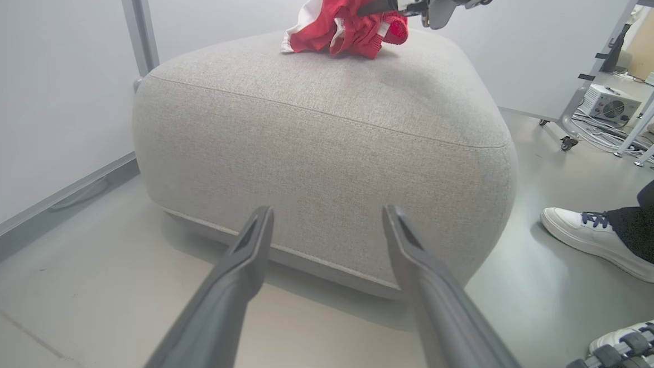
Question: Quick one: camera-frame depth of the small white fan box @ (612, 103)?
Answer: 55.5 inches.

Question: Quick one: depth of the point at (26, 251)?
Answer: 18.6 inches.

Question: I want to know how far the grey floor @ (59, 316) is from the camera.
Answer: 15.5 inches.

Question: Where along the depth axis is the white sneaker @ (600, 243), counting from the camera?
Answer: 23.2 inches.

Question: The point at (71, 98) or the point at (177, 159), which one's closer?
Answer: The point at (177, 159).

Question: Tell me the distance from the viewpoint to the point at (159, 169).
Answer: 15.6 inches.

